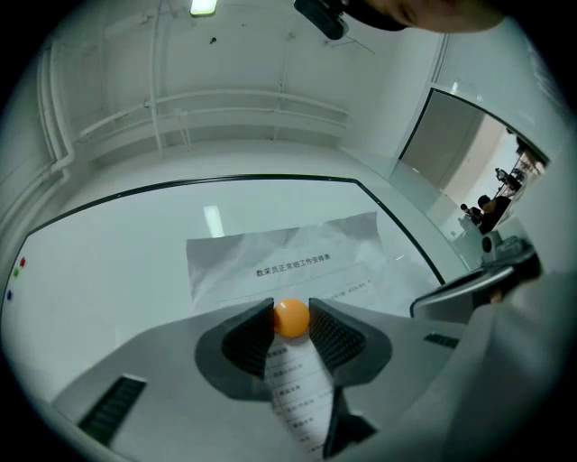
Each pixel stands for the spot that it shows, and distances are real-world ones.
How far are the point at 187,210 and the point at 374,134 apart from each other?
2.027 meters

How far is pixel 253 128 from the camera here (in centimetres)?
152.5

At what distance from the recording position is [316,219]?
0.200m

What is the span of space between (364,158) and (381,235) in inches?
43.55

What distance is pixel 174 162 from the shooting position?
36.86 inches

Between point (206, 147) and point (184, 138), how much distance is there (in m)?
0.355

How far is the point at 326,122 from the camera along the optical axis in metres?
1.626

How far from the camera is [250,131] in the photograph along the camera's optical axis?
1535mm

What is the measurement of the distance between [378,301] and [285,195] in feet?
0.664

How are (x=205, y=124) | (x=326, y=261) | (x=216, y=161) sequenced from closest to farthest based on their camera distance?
(x=326, y=261)
(x=216, y=161)
(x=205, y=124)

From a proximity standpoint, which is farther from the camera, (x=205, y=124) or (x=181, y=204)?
(x=205, y=124)

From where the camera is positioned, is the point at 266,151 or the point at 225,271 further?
the point at 266,151

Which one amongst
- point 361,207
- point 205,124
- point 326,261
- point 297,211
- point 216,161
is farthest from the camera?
point 205,124

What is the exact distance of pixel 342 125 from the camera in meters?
1.707

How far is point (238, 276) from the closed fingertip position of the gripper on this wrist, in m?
0.057

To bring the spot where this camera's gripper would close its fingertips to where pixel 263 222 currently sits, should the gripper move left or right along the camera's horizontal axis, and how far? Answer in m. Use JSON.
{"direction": "left", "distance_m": 0.041}

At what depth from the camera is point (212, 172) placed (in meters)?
0.835

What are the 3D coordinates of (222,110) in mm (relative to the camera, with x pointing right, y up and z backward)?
(-746, 1350, -1137)

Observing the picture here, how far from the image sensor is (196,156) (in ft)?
3.441

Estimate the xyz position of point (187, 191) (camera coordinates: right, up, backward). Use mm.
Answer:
(-171, 66, -193)

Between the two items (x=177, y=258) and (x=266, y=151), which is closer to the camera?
(x=177, y=258)

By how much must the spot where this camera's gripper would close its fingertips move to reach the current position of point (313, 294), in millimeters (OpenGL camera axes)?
(15, -8, -12)

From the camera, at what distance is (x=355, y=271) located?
0.476 ft

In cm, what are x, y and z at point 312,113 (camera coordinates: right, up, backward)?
(33.0, 166.3, -155.5)

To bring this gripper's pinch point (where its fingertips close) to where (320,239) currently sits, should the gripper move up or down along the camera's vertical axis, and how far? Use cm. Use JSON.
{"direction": "up", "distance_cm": 4.3}

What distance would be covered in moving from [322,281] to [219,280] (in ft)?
0.328

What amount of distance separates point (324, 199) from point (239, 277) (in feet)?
0.634
